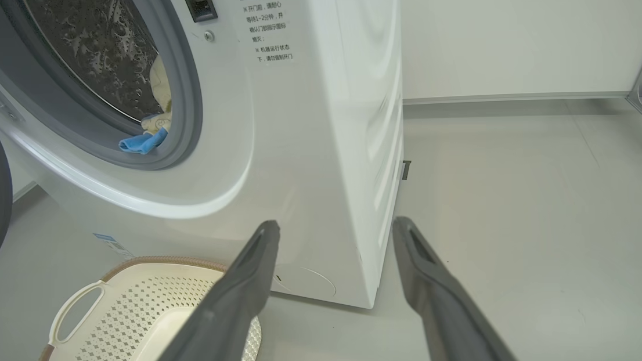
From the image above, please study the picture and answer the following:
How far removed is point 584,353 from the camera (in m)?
0.341

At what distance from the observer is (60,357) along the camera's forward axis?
0.405m

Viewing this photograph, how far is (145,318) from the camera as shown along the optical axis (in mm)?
530

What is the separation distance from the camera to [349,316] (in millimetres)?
464

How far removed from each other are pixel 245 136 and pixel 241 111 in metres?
0.026

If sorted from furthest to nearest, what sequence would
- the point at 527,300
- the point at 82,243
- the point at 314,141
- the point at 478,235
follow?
the point at 82,243 → the point at 478,235 → the point at 527,300 → the point at 314,141

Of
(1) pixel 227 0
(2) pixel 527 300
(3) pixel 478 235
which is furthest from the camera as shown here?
(3) pixel 478 235

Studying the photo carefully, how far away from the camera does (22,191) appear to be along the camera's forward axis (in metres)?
0.975

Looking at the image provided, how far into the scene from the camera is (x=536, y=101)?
0.782 m

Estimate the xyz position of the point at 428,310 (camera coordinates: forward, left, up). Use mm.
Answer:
(75, -29, -35)

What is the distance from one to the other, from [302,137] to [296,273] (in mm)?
250

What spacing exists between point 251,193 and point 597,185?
0.678 m

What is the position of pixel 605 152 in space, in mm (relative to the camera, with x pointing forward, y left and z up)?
(589, -646, 64)

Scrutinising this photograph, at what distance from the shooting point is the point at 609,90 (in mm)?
623

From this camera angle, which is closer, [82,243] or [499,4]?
[499,4]

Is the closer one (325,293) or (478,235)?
(325,293)

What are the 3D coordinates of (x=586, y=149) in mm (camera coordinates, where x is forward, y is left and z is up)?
(611, -619, 73)

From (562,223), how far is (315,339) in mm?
496

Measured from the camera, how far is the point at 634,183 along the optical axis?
51.1 centimetres

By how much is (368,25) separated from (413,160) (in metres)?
0.483

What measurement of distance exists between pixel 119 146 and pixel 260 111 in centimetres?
24.2

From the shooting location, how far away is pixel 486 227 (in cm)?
53.1

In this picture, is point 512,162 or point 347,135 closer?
point 347,135
